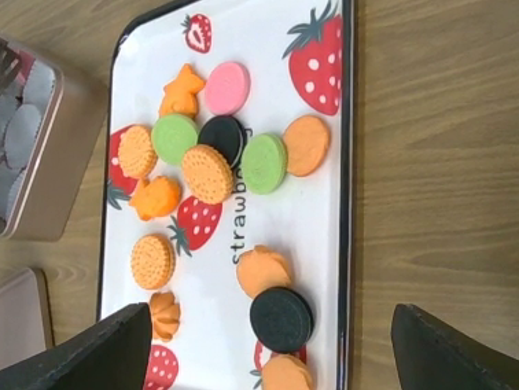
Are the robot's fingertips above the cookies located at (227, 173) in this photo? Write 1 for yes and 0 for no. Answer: 0
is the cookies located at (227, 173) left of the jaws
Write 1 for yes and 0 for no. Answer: 1
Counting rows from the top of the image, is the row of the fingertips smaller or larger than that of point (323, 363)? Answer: smaller
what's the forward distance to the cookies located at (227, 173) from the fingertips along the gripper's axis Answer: 210 millimeters
